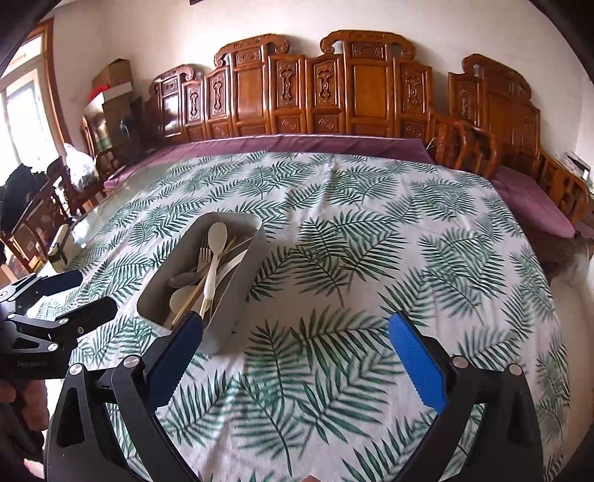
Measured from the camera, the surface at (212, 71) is 112 cm away.
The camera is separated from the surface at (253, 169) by 60 cm.
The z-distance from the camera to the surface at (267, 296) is 30 cm.
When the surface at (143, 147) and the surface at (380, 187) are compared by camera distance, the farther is the surface at (143, 147).
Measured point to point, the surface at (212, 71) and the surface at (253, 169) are 121 cm apart.
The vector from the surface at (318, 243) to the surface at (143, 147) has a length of 189 cm.
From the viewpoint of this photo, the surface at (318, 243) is 36 cm away.
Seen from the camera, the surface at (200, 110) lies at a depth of 128 cm.
